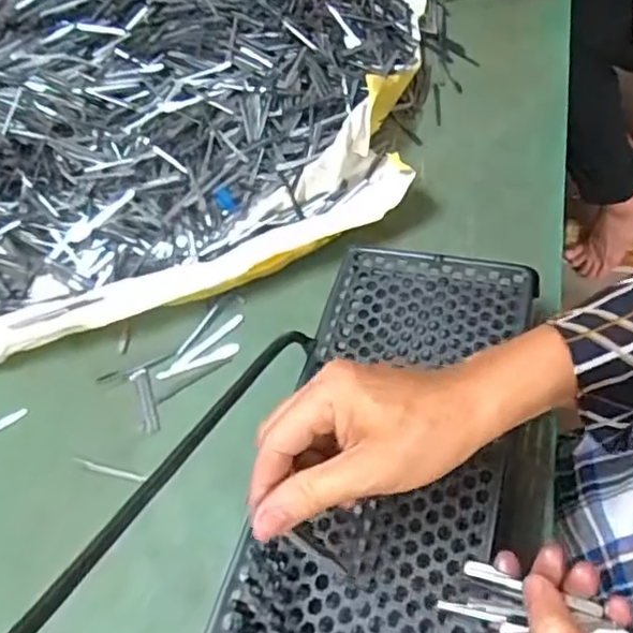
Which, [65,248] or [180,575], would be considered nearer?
[180,575]

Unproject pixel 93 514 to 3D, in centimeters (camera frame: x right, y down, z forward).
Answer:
(-15.6, 13.8, 50.8)

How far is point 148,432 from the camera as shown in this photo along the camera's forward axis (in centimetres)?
53.5

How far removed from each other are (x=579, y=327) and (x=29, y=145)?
58.8cm

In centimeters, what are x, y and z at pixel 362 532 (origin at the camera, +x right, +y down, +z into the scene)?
(2.9, 12.4, 39.0)

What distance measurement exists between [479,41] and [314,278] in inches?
14.83

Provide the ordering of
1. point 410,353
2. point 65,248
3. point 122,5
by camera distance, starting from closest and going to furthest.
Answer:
point 410,353 → point 65,248 → point 122,5

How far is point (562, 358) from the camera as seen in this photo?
12.22 inches

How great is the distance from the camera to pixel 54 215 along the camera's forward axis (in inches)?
25.71

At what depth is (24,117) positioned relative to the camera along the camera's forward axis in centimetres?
69.0

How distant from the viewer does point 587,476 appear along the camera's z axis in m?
0.46

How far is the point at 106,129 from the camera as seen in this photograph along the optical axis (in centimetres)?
66.3

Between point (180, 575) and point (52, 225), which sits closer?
point (180, 575)

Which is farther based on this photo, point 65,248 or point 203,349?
point 65,248

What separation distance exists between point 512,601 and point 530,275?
212mm

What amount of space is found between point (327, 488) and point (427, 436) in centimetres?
5.3

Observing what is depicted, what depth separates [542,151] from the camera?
59.6cm

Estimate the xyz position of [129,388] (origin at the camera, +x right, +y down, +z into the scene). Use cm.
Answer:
(-15.0, 5.6, 56.2)

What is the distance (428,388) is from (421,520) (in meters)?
0.11

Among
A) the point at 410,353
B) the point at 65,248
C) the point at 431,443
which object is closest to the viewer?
the point at 431,443

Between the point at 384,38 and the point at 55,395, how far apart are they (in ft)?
1.62

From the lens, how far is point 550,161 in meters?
0.58

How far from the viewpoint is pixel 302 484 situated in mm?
318
